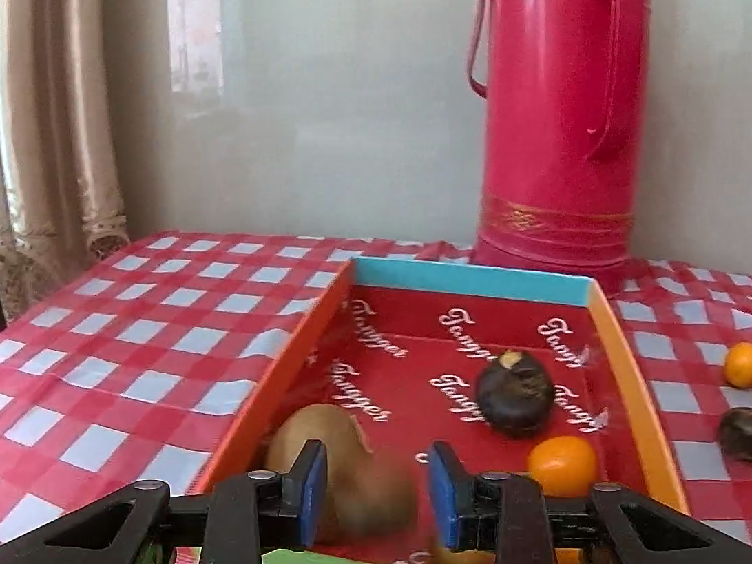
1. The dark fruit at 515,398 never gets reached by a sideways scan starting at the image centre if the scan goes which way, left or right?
left
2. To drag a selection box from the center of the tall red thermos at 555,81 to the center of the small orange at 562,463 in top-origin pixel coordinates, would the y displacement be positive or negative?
positive
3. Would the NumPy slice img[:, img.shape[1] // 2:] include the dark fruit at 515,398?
yes
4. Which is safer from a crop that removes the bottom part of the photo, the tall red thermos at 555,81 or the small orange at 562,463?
the tall red thermos
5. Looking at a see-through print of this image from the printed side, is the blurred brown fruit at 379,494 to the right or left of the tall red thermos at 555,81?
left
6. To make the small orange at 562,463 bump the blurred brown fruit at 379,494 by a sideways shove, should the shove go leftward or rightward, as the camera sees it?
leftward
